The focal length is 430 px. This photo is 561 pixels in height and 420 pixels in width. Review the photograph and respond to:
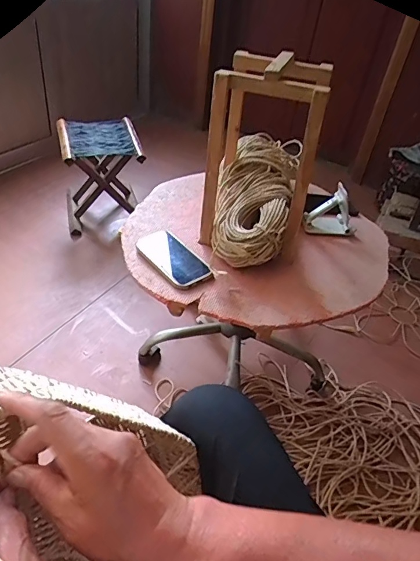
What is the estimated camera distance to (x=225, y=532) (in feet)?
1.04

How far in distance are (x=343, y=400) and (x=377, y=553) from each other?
0.78 metres

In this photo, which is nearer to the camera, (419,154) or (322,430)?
(322,430)

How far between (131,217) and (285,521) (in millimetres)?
716

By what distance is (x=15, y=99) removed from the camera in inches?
63.65

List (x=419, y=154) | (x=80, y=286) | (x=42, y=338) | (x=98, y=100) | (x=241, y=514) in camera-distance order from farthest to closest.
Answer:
1. (x=98, y=100)
2. (x=419, y=154)
3. (x=80, y=286)
4. (x=42, y=338)
5. (x=241, y=514)

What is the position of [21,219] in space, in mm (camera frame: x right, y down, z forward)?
(-658, -214, 1507)

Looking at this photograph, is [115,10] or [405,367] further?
[115,10]

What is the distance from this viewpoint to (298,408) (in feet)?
3.43

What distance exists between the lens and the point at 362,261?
886mm

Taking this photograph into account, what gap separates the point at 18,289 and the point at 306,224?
0.84 m

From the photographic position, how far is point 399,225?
1469 mm

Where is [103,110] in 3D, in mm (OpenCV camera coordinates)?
(-522, -833, 2116)

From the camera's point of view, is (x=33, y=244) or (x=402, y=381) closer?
(x=402, y=381)

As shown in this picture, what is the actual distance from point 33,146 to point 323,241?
136.8 centimetres

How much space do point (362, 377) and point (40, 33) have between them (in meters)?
1.59

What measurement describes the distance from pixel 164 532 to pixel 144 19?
2072mm

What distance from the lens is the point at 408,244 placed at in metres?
1.42

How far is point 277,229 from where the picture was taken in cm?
78.0

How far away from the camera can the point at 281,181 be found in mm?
922

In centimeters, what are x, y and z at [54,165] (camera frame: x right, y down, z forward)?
(-65.0, -48.2, 180.7)

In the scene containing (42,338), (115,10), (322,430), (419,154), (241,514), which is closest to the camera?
(241,514)

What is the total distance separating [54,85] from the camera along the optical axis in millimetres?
1724
